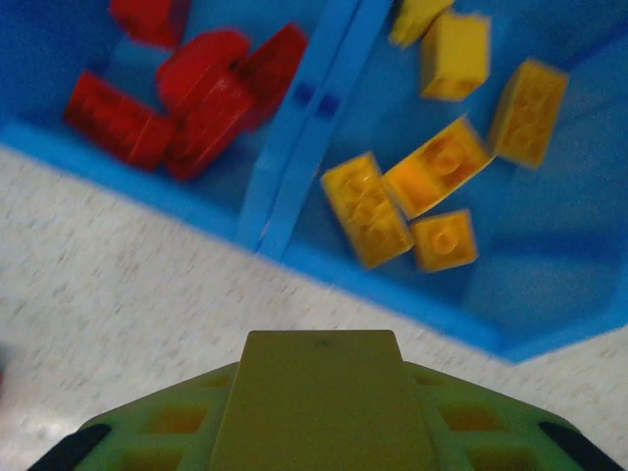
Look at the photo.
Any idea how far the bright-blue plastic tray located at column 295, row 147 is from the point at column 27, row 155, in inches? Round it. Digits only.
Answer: 6
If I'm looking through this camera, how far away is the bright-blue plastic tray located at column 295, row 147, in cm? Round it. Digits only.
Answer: 15
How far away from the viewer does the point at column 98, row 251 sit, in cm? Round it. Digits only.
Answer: 24
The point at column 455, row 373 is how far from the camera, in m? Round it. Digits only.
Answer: 0.26
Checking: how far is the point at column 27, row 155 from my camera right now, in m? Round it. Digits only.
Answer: 0.19
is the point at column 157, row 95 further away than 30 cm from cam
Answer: No.
